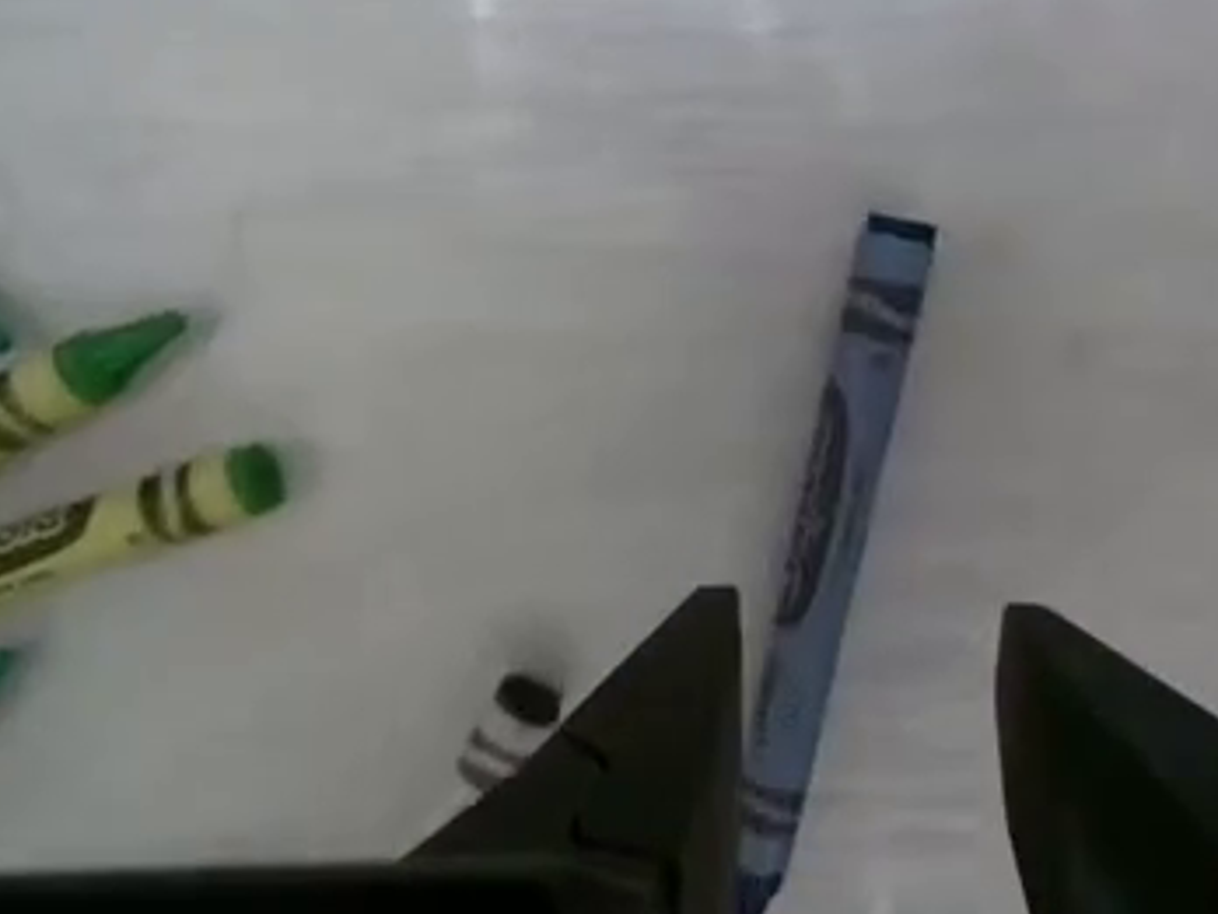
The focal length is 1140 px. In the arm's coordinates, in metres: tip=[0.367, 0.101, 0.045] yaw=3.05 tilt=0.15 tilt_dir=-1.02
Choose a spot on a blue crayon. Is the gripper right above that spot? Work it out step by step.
Blue crayon: at (820, 509)
Going straight down, the gripper lands at: (874, 579)
Gap right in the picture ≈ -0.006 m
Gap up in the picture ≈ 0.009 m
Picture right, in the arm's axes = (cos(yaw), sin(yaw)) = (cos(3.05), sin(3.05)) = (-0.996, 0.091)
Picture up, in the arm's axes = (-sin(yaw), cos(yaw)) = (-0.091, -0.996)
Move = gap right × picture right + gap up × picture up = -0.006 × (-0.996, 0.091) + 0.009 × (-0.091, -0.996) = (0.005, -0.010) m
New position = tip + move = (0.367, 0.101) + (0.005, -0.010) = (0.372, 0.091) m
Distance to move = √(0.005² + (-0.010)²) = 0.011 m
Lined up (within 0.02 m)? 0.011 < 0.02, so yes
